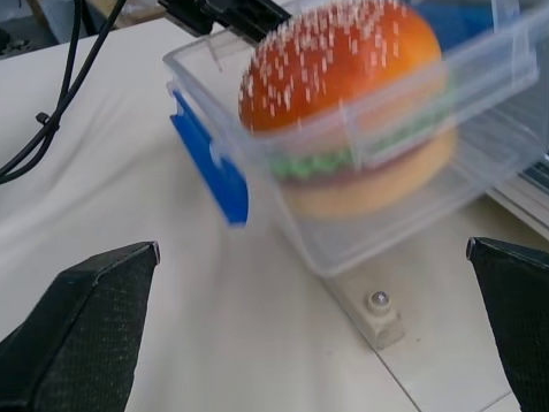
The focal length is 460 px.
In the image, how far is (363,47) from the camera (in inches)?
6.61

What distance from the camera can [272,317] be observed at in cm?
25.9

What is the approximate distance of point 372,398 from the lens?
0.217 metres

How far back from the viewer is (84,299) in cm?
7.0

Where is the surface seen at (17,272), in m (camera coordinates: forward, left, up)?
(0.309, 0.172, -0.044)

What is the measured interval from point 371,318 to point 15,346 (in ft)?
0.669

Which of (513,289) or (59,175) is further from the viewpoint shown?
(59,175)

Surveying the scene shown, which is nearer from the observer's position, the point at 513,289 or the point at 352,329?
the point at 513,289

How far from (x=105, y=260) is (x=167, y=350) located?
0.607ft

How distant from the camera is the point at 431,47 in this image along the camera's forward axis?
172 millimetres

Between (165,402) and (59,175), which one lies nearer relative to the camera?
(165,402)

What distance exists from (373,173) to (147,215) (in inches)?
8.43

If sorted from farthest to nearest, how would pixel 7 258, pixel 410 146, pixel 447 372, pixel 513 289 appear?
pixel 7 258
pixel 447 372
pixel 410 146
pixel 513 289

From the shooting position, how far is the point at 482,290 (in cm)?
9.5

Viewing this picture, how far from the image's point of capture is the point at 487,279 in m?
0.093

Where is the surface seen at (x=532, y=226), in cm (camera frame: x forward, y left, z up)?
(24.4, -14.2, -1.1)

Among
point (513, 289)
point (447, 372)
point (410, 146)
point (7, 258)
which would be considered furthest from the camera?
point (7, 258)

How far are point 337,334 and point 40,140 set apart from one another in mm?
335

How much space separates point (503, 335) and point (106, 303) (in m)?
0.073

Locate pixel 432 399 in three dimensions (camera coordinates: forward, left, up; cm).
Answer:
(21.1, -7.5, -9.3)

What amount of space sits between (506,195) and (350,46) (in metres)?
0.146

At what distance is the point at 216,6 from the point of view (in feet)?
0.871

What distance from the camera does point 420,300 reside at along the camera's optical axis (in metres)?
0.252
